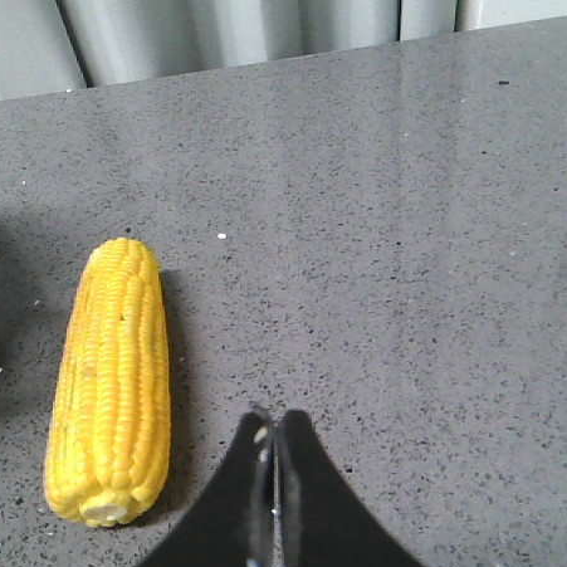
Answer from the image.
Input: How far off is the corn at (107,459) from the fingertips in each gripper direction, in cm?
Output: left 6.3cm / down 7.6cm / forward 10.4cm
